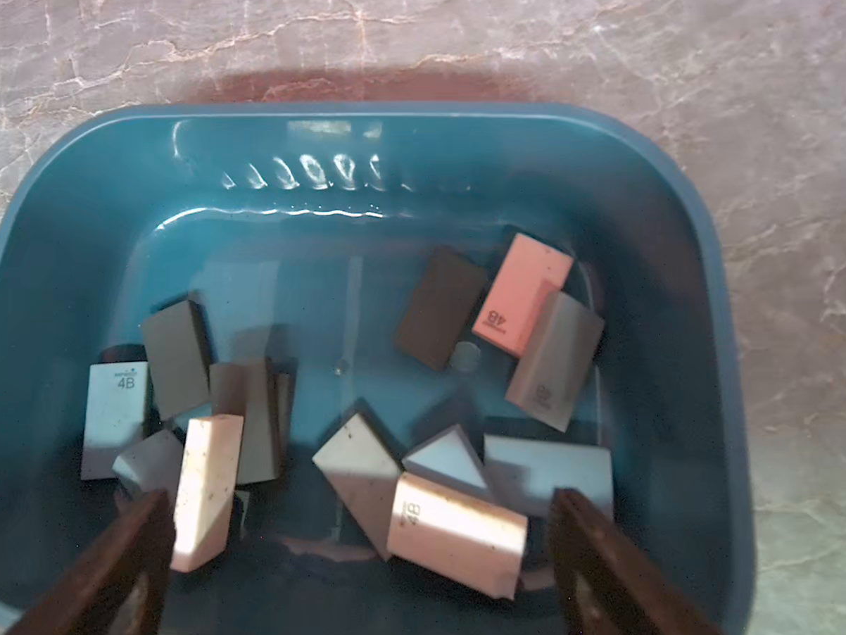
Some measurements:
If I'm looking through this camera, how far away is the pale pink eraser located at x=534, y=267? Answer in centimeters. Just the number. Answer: 19.7
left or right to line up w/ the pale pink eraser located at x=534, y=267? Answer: right
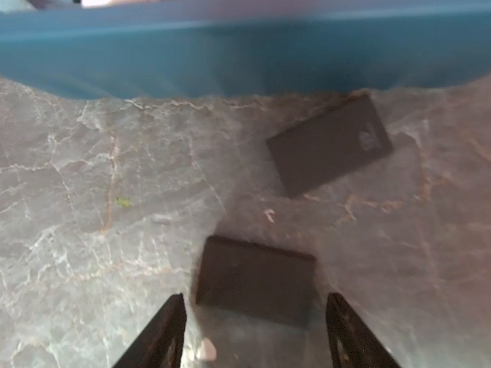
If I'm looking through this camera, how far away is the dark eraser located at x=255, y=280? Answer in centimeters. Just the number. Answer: 9.8
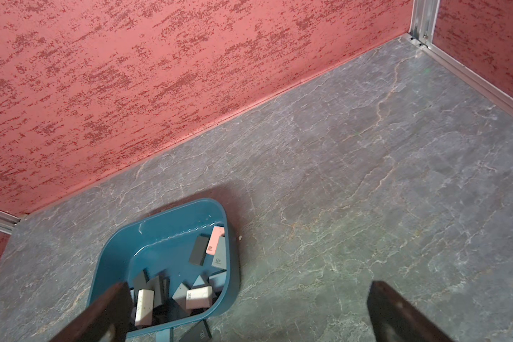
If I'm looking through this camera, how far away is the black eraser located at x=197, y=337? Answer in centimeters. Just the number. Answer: 34.4
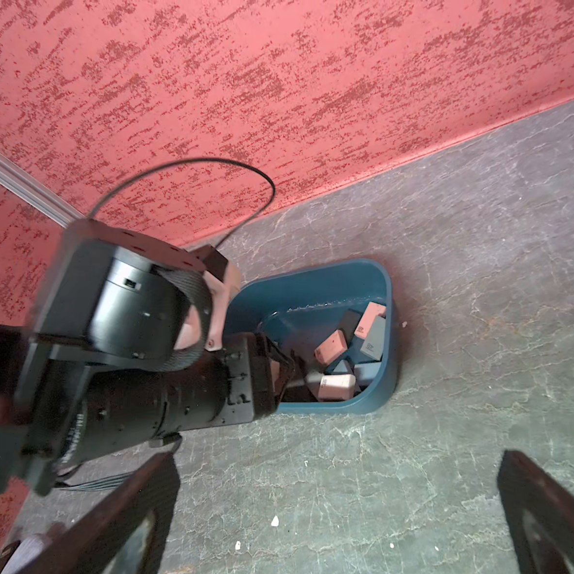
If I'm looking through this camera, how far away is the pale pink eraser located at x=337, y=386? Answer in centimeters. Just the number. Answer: 35.5
